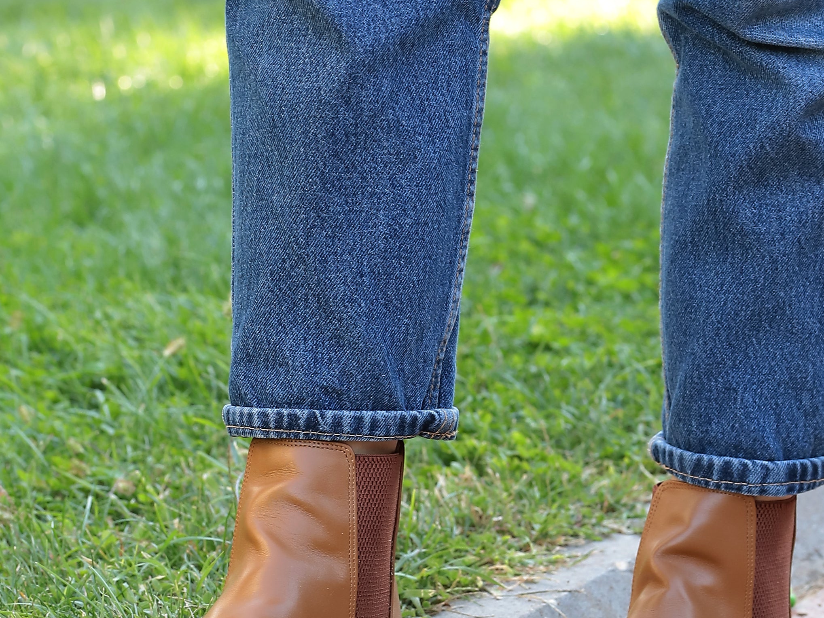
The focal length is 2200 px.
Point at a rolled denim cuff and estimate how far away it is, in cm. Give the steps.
Pixel: (339, 424)
Endpoints: (222, 417), (456, 424)
Span in the image = sqrt((456 - 222)^2 + (424 - 417)^2) = 234 px
Physical span: about 14.8 cm
Distance from the camera = focal length * physical span / span in the image = 2200 * 14.8 / 234 = 139.1 cm
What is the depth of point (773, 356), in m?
1.465
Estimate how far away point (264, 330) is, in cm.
138.7
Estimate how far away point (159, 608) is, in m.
1.518
